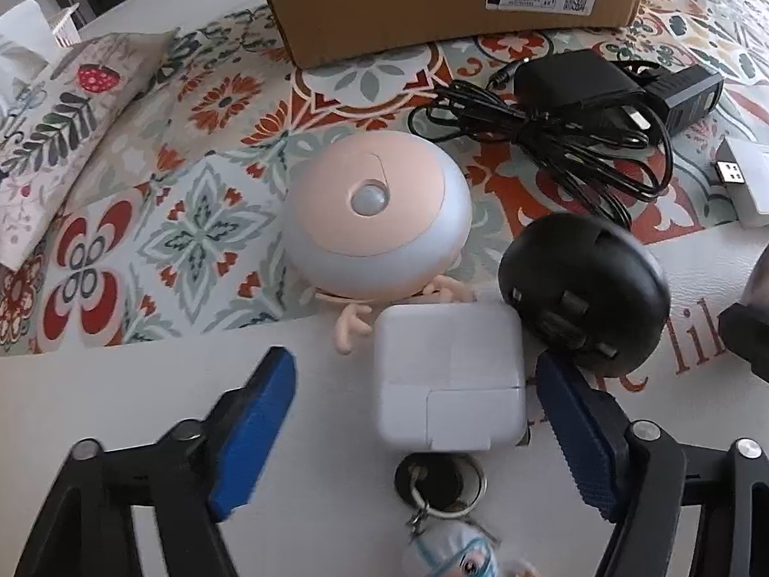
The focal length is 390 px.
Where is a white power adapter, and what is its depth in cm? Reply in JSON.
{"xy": [449, 362], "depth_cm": 10.7}
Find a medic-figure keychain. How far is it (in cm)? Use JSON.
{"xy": [449, 561], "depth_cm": 8.3}
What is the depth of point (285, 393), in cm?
10.3
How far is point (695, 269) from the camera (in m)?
0.140
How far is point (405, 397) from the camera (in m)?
0.104
